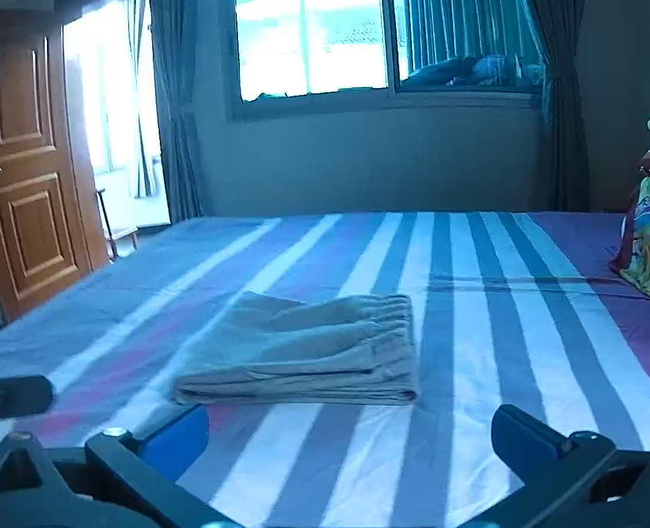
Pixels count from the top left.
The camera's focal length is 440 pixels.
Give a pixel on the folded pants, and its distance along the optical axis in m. (304, 349), 0.5 meters
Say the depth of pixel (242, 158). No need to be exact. ~2.1 meters
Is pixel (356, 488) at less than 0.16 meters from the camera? No
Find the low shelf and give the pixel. This photo doesn't show any low shelf.
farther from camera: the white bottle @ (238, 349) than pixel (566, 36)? No white bottle in view, so I can't say.
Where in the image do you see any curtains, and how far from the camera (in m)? (546, 52), 1.6 meters
